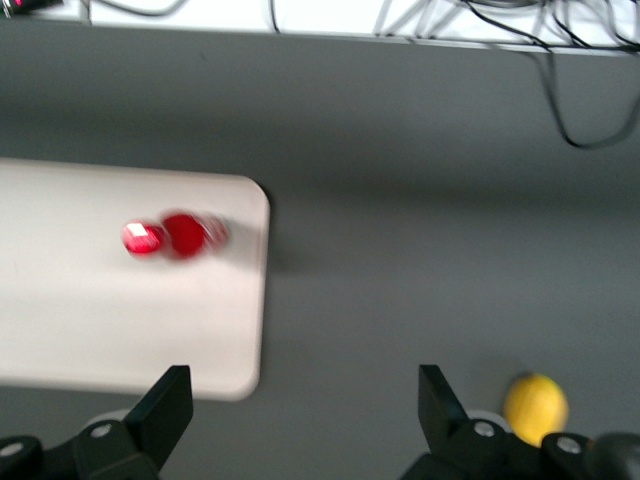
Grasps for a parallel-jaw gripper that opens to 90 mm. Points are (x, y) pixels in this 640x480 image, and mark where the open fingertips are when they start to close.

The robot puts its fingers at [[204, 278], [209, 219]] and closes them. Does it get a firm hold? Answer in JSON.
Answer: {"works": false, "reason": "misses"}

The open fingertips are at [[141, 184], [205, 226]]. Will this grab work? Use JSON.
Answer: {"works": false, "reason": "misses"}

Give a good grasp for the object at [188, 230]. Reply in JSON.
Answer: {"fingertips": [[134, 208], [178, 268]]}

